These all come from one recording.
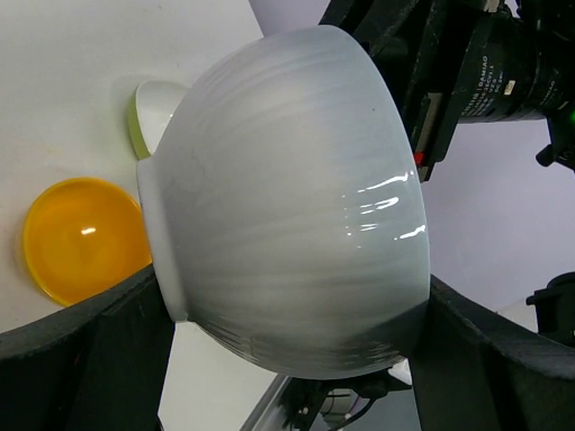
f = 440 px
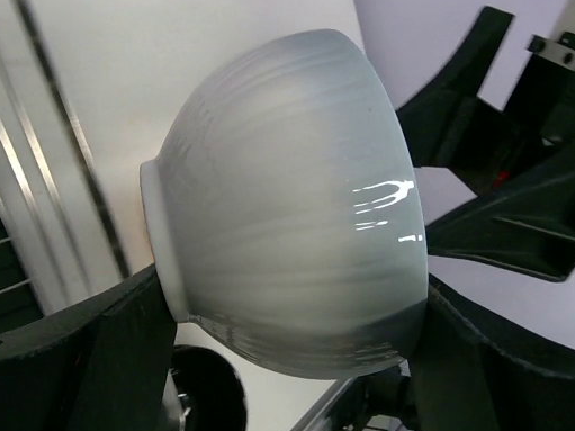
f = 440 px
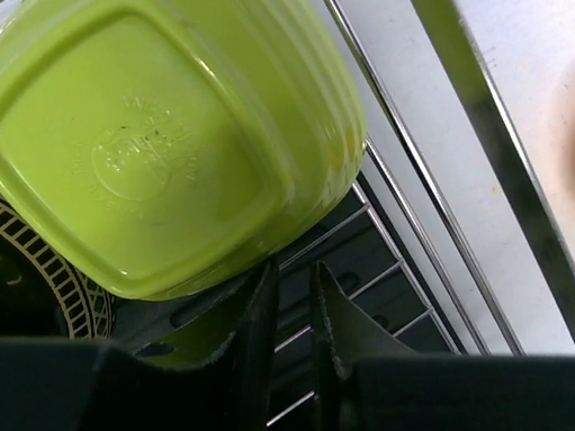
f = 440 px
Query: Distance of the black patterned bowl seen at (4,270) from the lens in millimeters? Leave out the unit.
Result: 122
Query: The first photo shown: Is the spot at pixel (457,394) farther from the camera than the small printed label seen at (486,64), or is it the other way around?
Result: small printed label seen at (486,64)
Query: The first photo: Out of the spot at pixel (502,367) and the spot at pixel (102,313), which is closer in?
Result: spot at pixel (502,367)
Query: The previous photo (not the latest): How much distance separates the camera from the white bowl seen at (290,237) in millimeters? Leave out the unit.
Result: 106
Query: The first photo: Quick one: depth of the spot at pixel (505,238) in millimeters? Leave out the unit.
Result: 741
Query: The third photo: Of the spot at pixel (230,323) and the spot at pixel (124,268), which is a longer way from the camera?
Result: spot at pixel (124,268)
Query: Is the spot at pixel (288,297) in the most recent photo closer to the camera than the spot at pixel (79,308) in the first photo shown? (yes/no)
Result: No.
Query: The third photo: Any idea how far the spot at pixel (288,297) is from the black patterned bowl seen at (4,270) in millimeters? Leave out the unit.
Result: 123
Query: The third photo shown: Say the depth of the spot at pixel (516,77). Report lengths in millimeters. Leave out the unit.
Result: 236
